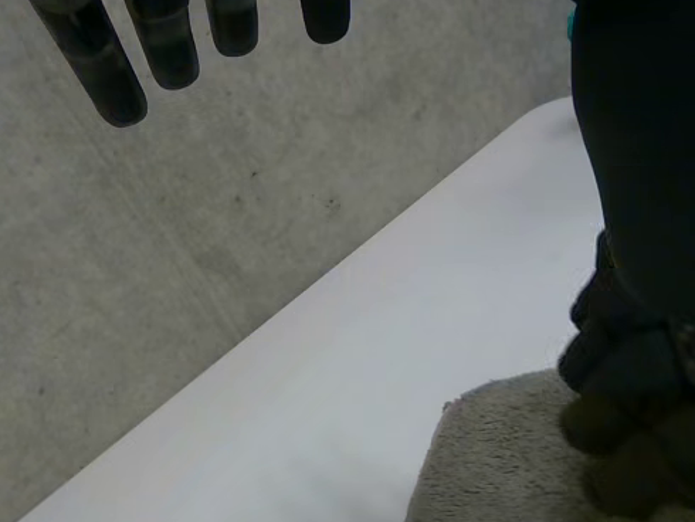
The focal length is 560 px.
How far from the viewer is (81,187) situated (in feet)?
2.022

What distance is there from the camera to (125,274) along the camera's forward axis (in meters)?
0.645

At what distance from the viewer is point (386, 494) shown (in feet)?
1.143

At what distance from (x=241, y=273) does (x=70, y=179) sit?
228 mm

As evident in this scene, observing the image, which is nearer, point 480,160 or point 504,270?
point 504,270

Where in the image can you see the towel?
(511,502)

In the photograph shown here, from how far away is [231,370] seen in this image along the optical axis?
2.130 ft

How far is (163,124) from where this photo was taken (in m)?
0.658

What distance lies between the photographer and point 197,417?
0.586 m

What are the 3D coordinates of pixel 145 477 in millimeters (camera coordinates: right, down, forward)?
(-193, 207, 531)

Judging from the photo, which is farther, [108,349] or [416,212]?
[416,212]

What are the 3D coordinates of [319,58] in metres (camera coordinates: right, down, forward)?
(-0.038, -0.278, 0.757)

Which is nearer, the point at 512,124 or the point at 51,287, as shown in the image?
the point at 51,287

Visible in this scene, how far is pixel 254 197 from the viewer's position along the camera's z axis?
72.0 cm

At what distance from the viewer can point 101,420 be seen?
639mm

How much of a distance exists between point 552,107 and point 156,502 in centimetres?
79.0

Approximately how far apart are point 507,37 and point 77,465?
35.12 inches

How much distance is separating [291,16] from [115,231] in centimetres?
36.3
